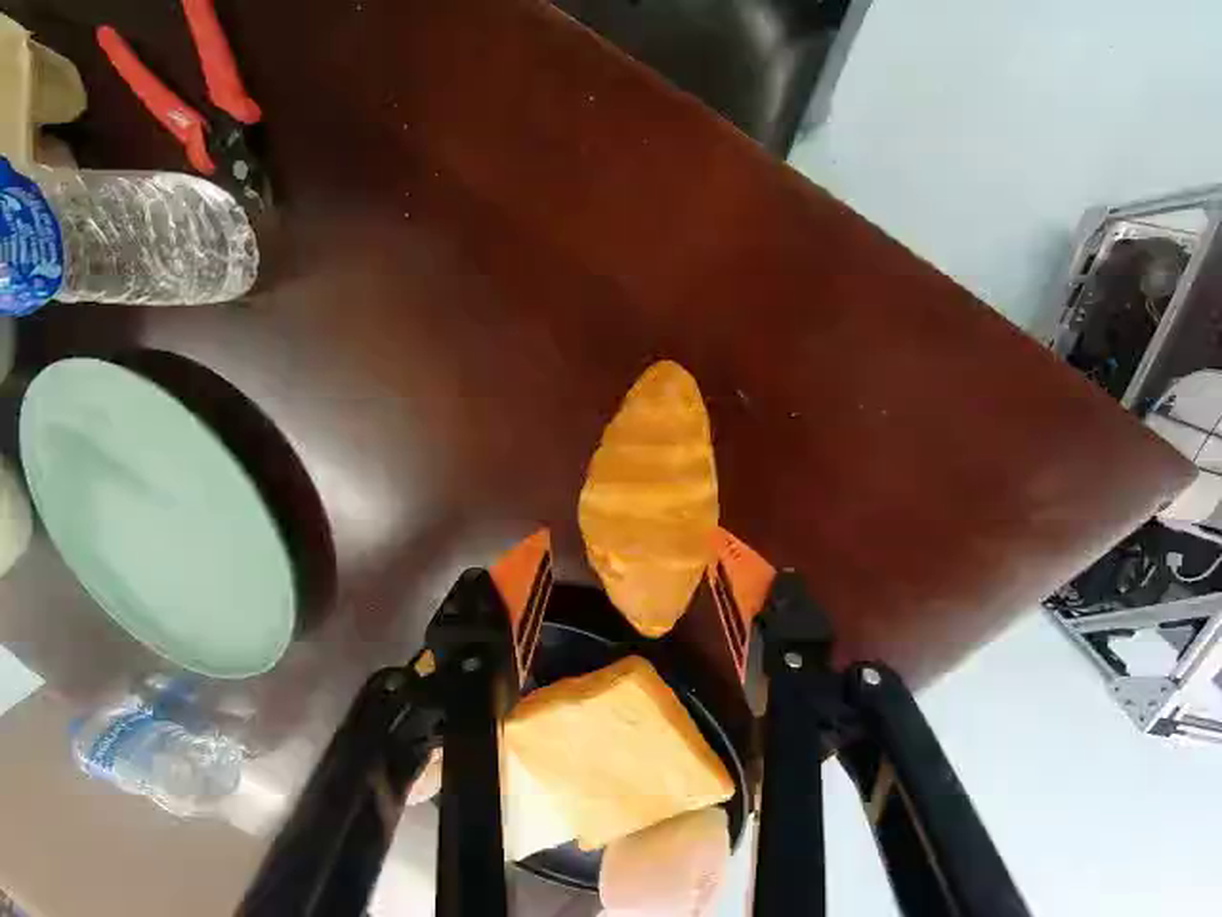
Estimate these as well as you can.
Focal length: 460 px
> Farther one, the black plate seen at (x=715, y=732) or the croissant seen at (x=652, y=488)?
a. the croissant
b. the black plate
b
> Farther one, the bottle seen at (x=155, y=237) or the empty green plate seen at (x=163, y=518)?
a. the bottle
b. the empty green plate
b
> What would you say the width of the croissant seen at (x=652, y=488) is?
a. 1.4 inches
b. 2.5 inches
b
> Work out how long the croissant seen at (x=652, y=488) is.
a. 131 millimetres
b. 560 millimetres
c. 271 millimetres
a
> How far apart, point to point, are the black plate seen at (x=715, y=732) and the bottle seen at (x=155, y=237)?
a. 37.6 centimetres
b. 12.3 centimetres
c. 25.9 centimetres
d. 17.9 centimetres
a
